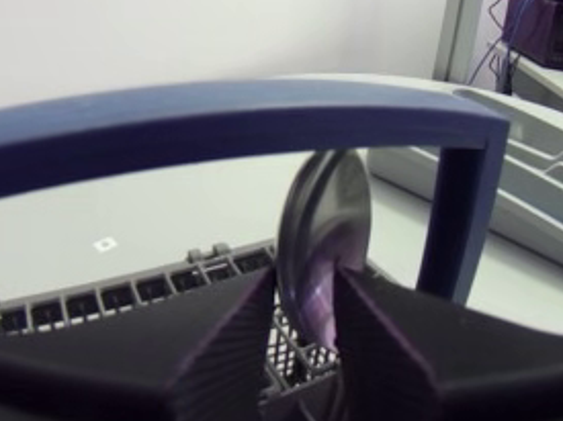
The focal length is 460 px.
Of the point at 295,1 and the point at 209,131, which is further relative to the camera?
the point at 295,1

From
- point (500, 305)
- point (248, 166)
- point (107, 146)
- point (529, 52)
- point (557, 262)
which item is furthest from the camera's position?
point (529, 52)

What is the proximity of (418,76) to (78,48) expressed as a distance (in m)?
0.973

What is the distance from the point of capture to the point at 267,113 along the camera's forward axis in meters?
0.075

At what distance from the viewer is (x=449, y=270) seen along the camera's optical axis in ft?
0.464

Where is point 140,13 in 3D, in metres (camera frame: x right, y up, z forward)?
(-0.207, 0.278, 0.601)

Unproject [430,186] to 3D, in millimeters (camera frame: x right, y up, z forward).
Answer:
(153, 22, 460)

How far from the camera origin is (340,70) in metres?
0.990

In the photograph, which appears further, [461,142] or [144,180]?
[144,180]

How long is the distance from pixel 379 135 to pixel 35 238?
371mm

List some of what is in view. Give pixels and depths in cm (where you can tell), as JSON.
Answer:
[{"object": "blue handle", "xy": [76, 139], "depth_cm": 6.1}, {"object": "upright metal spoon", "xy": [326, 231]}]

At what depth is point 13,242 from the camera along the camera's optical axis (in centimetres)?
36.4

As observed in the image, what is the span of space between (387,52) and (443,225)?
1.058 metres

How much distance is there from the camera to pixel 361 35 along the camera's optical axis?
0.987 metres

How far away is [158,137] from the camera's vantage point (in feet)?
0.221

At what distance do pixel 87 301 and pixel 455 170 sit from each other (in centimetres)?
14.2

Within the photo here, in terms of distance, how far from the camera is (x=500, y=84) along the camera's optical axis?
1.325 metres

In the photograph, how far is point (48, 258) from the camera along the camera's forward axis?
35.4 cm
